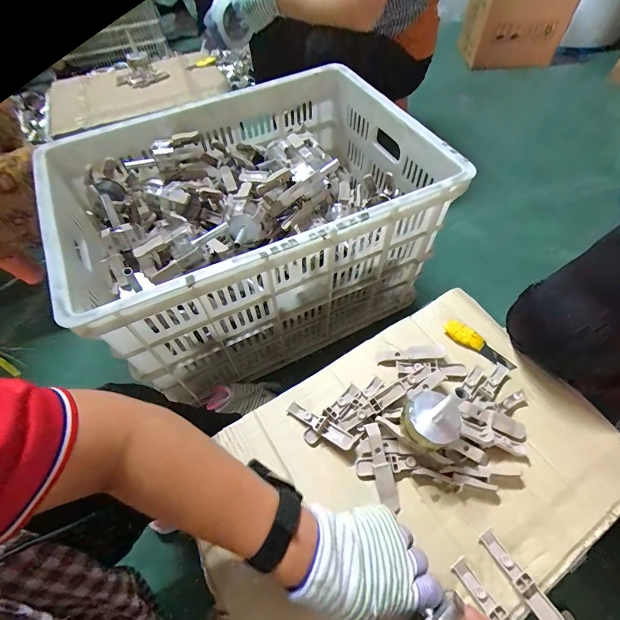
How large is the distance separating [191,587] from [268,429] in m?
0.388

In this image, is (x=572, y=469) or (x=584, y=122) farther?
(x=584, y=122)

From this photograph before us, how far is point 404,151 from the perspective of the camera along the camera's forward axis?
27.25 inches

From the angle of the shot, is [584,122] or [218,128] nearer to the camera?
[218,128]

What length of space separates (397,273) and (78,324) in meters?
0.585

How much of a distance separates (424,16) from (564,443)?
1109mm

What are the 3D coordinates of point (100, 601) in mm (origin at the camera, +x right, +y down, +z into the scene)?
(-211, 293, 342)

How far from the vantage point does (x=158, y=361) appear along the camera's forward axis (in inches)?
23.90

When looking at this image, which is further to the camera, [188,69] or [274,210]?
[188,69]

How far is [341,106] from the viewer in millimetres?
841

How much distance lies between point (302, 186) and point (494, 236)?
772 millimetres

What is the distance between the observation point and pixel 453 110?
1.411m

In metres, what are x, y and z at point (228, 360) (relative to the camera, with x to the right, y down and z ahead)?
(-0.172, 0.106, 0.711)

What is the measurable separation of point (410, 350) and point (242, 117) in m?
0.655

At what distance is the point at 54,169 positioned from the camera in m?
0.661

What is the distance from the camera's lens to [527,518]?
1.315 ft

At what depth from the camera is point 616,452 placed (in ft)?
1.423

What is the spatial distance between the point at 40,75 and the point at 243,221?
0.690 metres

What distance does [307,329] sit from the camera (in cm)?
75.3

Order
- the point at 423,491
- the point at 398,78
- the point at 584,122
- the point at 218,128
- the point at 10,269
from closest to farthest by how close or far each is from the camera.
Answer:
the point at 423,491 < the point at 218,128 < the point at 10,269 < the point at 398,78 < the point at 584,122

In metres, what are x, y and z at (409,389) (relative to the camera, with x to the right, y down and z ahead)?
(0.137, 0.110, 0.470)

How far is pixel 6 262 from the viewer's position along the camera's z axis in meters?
0.876

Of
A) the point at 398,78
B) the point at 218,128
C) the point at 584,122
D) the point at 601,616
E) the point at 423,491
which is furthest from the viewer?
the point at 584,122
